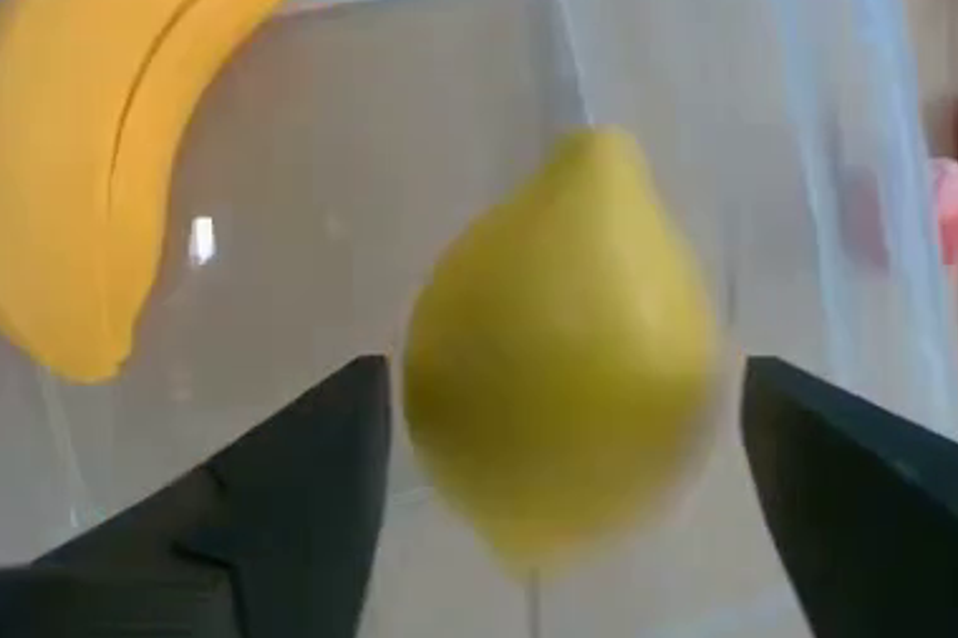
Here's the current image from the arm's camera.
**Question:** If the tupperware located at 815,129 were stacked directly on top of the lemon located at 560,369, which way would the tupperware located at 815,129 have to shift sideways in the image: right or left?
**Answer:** left

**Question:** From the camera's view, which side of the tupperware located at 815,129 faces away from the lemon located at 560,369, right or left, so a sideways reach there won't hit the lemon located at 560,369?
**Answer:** right

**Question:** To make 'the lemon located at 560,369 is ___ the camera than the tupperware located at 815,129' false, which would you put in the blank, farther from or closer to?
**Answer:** farther from

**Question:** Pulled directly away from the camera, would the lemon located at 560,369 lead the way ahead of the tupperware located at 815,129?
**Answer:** no

